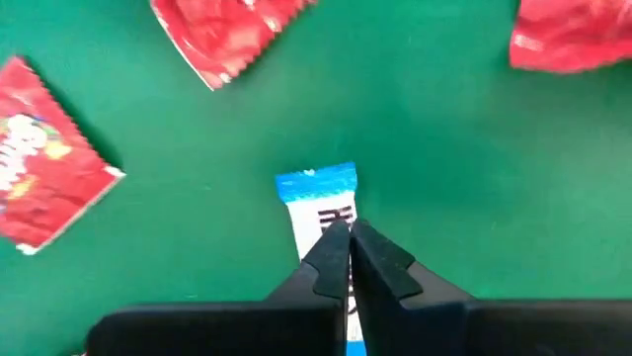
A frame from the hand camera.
**Between the surface at [217, 166] and the surface at [24, 26], what's the distance?
A) 4.2 inches
B) 6.8 inches**
A

**whether the surface at [475, 131] is farther from the viewer than the surface at [217, 166]
A) Yes
B) No**
B

**Okay, the surface at [477, 78] versus the surface at [24, 26]: which one's closer to the camera?
A) the surface at [24, 26]
B) the surface at [477, 78]**
B

**Can you tell how far the surface at [63, 46] is from the camera?
A) 10.7 inches
B) 20.6 inches
C) 5.5 inches**
C

**Which one is deeper in the image, the surface at [67, 93] or the surface at [276, 35]?
A) the surface at [276, 35]
B) the surface at [67, 93]**
B

**How distant is the surface at [477, 78] from the surface at [276, 35]?
A) 3.1 inches
B) 0.7 inches
C) 1.5 inches
D) 0.3 inches**
A

